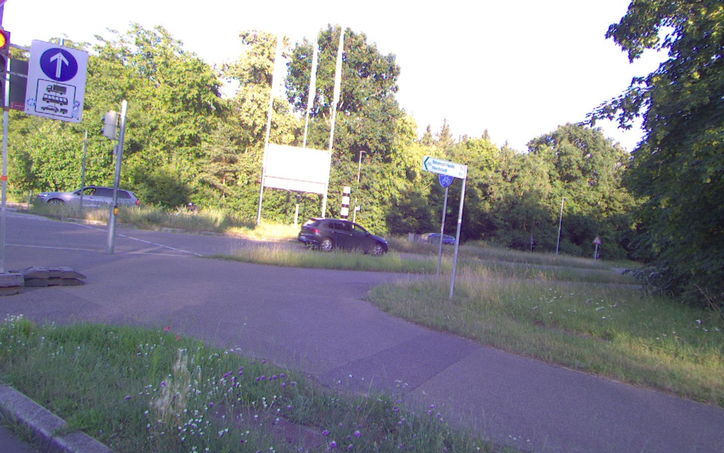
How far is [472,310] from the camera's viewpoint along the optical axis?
7888 millimetres

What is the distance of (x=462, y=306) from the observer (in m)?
8.20

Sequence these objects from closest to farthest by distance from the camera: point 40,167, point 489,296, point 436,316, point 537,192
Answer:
point 436,316, point 489,296, point 40,167, point 537,192

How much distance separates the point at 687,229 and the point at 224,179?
43124 mm

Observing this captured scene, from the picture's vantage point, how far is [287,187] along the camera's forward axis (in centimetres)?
2381

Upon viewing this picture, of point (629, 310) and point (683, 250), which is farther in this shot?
point (683, 250)

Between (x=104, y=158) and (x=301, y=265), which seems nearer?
(x=301, y=265)

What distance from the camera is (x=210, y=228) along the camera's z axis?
820 inches

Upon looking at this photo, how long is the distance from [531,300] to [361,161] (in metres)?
46.8

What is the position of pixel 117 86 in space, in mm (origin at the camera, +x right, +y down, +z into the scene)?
(-26654, -14659, 51749)

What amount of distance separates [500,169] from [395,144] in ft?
61.3

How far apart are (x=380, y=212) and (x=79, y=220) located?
34.3 meters

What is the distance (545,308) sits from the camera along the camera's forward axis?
8508 mm

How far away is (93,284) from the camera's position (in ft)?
24.3

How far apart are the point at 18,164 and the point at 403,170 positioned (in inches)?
1562

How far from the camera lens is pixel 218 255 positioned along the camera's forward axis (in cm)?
1304

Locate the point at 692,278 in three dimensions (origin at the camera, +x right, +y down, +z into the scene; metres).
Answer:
(7.53, 1.14, 10.21)

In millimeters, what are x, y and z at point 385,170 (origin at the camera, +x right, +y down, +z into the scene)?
(2901, -6355, 54764)

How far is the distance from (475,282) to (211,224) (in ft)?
48.9

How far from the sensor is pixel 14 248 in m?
10.3

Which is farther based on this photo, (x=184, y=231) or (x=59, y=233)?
(x=184, y=231)

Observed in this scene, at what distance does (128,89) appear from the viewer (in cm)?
5432

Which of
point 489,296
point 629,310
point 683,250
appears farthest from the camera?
point 683,250
